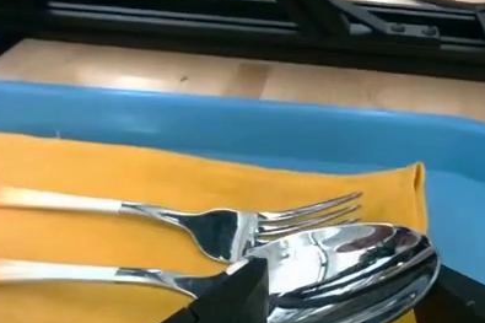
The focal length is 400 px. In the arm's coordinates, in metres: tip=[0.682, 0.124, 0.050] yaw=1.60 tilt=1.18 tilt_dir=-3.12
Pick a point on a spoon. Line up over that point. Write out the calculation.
Spoon: pixel (351, 270)
Spot straight below the gripper: (338, 272)
Error right in the image ≈ 0.004 m
Error up in the image ≈ 0.001 m
Image right, in the arm's axes = (cos(yaw), sin(yaw)) = (cos(1.60), sin(1.60)) = (-0.029, 1.000)
Image up, in the arm's axes = (-sin(yaw), cos(yaw)) = (-1.000, -0.029)
Move = error right × image right + error up × image up = 0.004 × (-0.029, 1.000) + 0.001 × (-1.000, -0.029) = (-0.001, 0.004) m
New position = tip + move = (0.682, 0.124) + (-0.001, 0.004) = (0.681, 0.128) m
Length of the move = √((-0.001)² + 0.004²) = 0.004 m
Lined up before moving (within 0.02 m)? 0.004 < 0.02, so yes
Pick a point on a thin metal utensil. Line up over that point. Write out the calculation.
Thin metal utensil: pixel (228, 231)
Spot straight below the gripper: (338, 272)
Error right in the image ≈ -0.038 m
Error up in the image ≈ 0.040 m
Image right, in the arm's axes = (cos(yaw), sin(yaw)) = (cos(1.60), sin(1.60)) = (-0.029, 1.000)
Image up, in the arm's axes = (-sin(yaw), cos(yaw)) = (-1.000, -0.029)
Move = error right × image right + error up × image up = -0.038 × (-0.029, 1.000) + 0.040 × (-1.000, -0.029) = (-0.039, -0.039) m
New position = tip + move = (0.682, 0.124) + (-0.039, -0.039) = (0.643, 0.085) m
Length of the move = √((-0.039)² + (-0.039)²) = 0.055 m
Lined up before moving (within 0.02 m)? 0.055 ≥ 0.02, so no
